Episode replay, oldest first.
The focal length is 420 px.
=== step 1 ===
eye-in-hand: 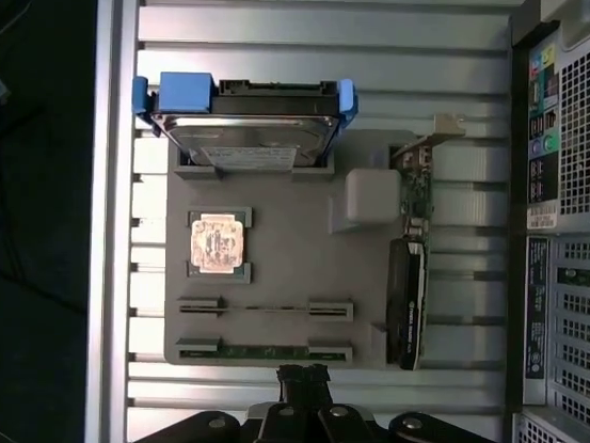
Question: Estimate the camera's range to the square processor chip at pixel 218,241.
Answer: Around 13.7 in.

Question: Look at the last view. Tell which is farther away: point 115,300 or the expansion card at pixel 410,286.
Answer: Point 115,300.

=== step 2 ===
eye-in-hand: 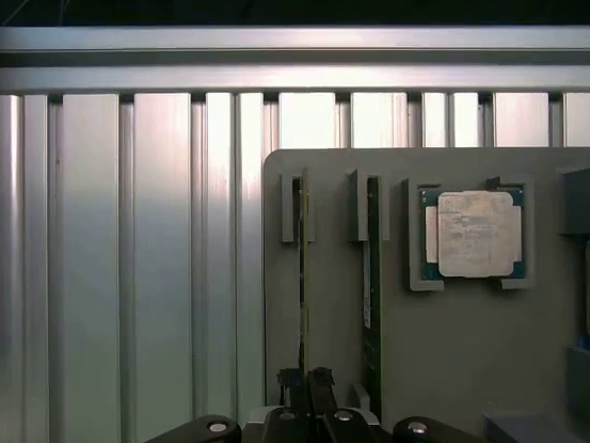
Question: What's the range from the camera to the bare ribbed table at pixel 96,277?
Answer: Around 8.8 in.

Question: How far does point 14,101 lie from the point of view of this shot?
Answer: Around 8.9 in.

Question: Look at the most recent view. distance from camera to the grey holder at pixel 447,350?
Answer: Around 8.8 in.

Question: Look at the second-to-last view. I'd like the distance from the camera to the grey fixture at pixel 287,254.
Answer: Around 14.3 in.

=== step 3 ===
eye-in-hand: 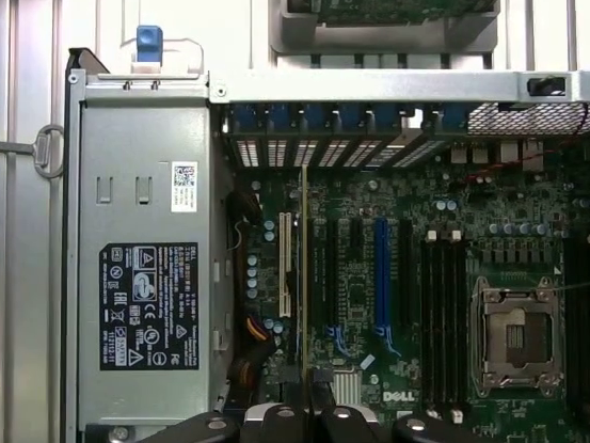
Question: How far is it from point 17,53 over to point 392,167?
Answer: Around 13.9 in.

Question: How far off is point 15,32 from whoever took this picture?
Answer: Around 14.9 in.

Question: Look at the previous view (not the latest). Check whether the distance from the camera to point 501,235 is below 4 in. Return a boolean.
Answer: False

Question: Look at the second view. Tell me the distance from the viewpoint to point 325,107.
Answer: Around 9.3 in.

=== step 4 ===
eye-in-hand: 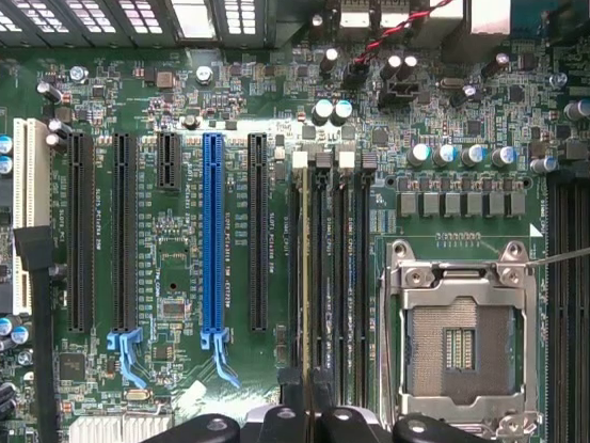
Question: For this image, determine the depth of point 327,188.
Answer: Around 7.8 in.

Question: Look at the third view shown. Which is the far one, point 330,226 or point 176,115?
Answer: Point 330,226.

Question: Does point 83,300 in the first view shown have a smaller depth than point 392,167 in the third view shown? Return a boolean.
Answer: False

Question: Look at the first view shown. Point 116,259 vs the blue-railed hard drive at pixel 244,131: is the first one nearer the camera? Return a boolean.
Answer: False

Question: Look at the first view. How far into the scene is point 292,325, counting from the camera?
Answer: Around 14.1 in.

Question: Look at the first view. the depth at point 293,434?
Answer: Around 3.6 in.

